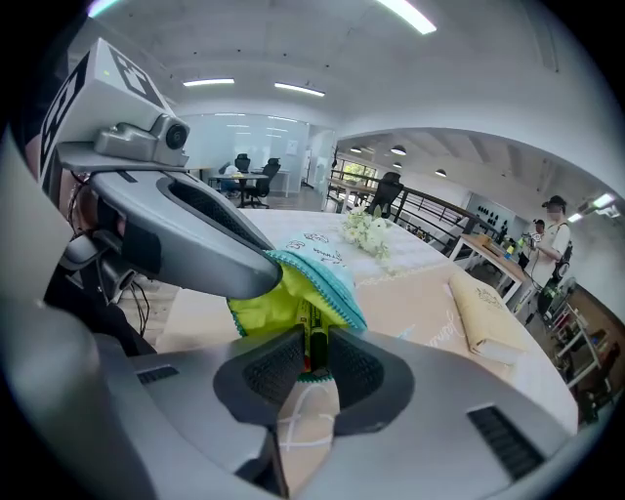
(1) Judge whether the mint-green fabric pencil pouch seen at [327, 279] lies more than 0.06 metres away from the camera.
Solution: Yes
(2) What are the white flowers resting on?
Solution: The white flowers are on the table.
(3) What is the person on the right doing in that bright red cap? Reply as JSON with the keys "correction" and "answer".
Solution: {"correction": "The cap is dark, not bright red.", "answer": "The person is standing in the background on the right."}
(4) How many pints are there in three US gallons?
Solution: There are 24 US pints in three US gallons, since each gallon holds 8 pints.
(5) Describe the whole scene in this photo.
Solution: Grey robotic grippers are handling a teal fabric item with a bright yellow-green inside above a table with a pale covering. White flowers and a tan, book-like item are also on the table. Behind it is a bright, open workspace with office chairs, ceiling lights, a railing and a person in a dark cap on the right.
